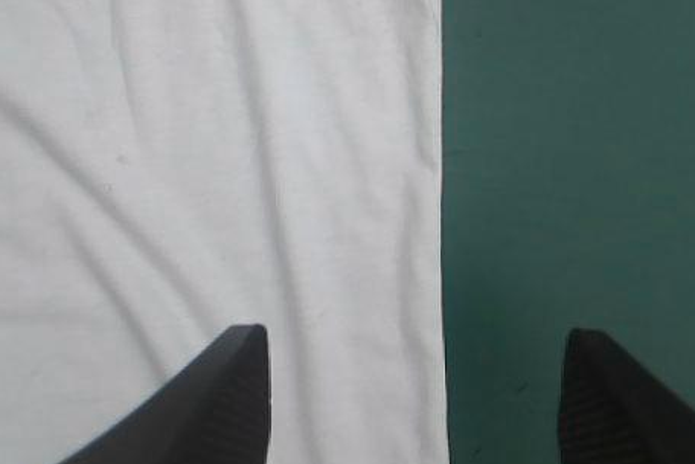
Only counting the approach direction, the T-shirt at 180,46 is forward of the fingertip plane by 9 in.
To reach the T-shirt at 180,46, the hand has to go left.
